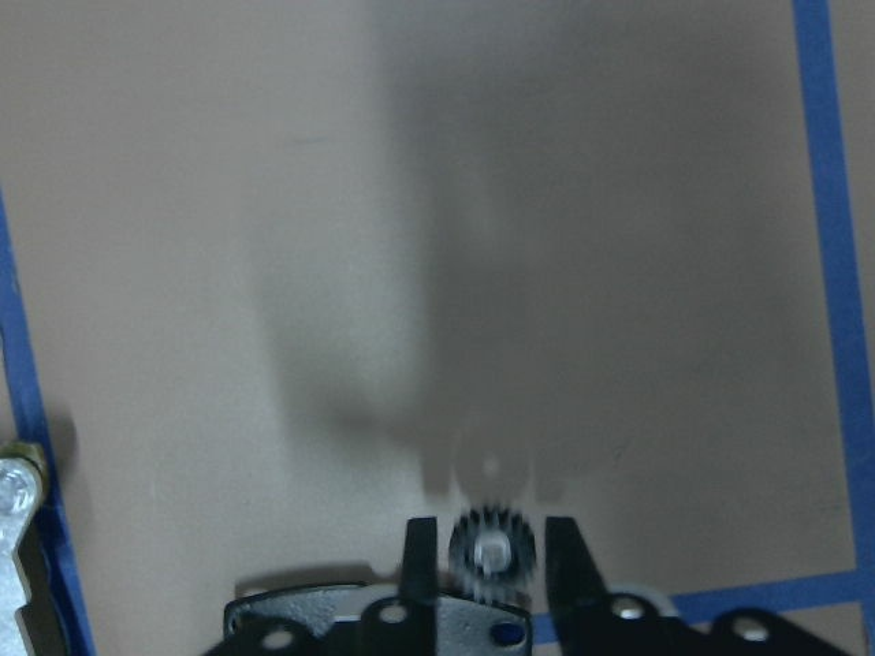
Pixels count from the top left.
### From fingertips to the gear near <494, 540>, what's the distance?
1.1cm

